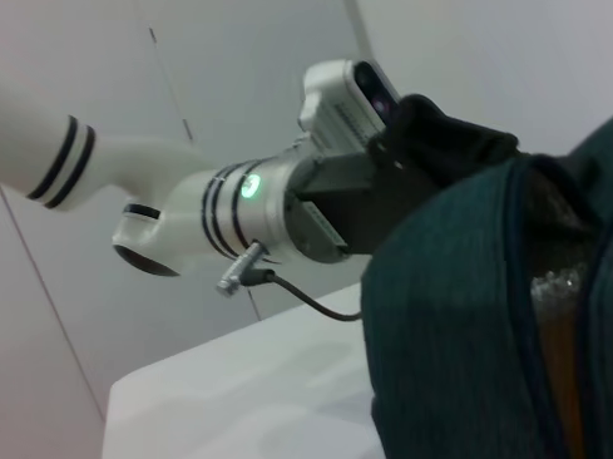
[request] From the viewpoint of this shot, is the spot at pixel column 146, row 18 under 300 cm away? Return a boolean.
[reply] True
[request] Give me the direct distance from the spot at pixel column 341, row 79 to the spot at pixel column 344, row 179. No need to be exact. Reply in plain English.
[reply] It comes to 8 cm.
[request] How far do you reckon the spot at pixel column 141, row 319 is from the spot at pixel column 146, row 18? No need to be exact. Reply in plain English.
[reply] Estimated: 56 cm.
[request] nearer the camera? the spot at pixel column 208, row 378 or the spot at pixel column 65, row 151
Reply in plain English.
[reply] The spot at pixel column 65, row 151 is closer to the camera.
